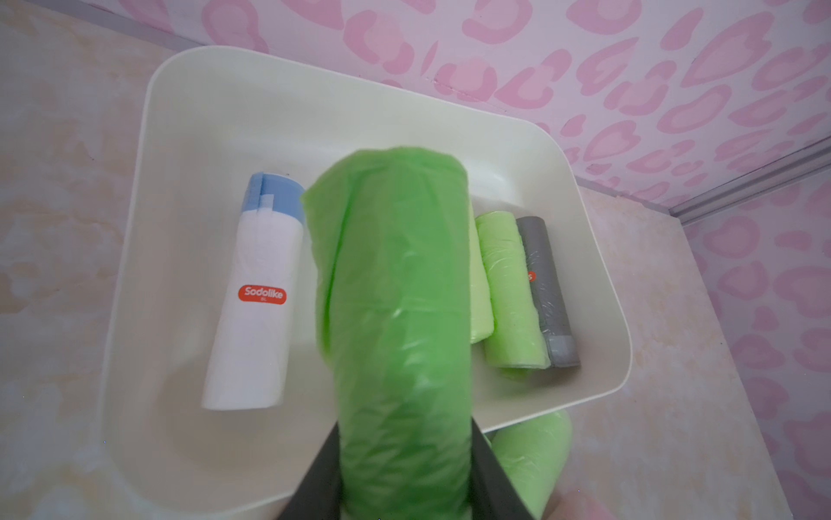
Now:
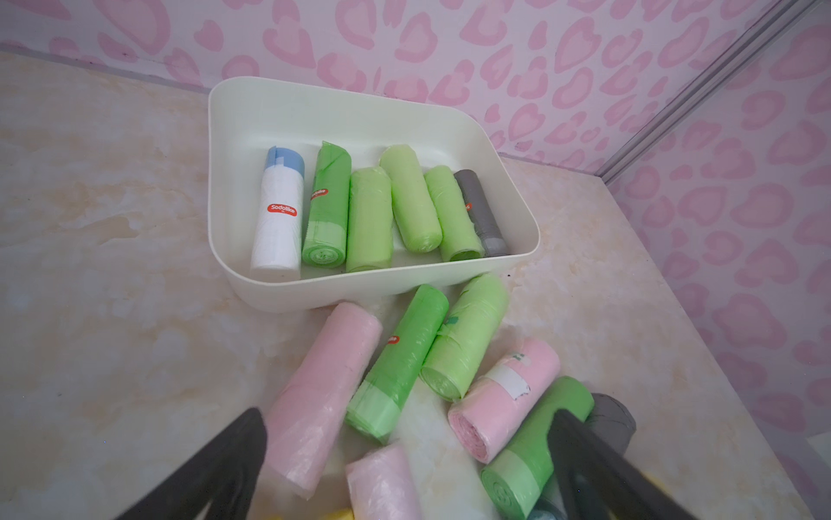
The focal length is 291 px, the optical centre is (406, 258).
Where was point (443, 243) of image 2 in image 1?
[492, 339]
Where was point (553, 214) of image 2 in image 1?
[623, 273]
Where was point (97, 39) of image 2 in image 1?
out of view
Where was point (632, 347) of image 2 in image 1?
[696, 476]
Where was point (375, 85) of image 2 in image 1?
[425, 67]
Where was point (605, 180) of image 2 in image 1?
[683, 221]
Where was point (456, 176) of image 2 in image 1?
[519, 225]
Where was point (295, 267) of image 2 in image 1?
[275, 403]
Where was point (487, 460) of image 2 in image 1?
out of view
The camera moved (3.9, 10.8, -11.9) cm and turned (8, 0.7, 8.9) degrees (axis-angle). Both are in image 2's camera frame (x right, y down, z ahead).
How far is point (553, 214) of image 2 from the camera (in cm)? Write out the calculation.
Match in image 1: (623, 273)
Lens distortion: small
Without the rotation = (623, 273) rotated by (-8, -0.7, -8.9) degrees = (622, 280)
Parallax in x = 622 − 553 = 69 px
Pixels from centre = 622 − 406 = 216 px
Depth = (focal length × move right − pixels from centre × move ahead) / parallax = (291 × 3.9 − 216 × (-11.9)) / 69 = (1134.9 − (-2570.4)) / 69 = 3705.3 / 69 = 53.7 cm
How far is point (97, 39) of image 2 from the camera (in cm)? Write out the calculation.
Match in image 1: out of view, so can't triangulate
Depth ≈ 36.4 cm
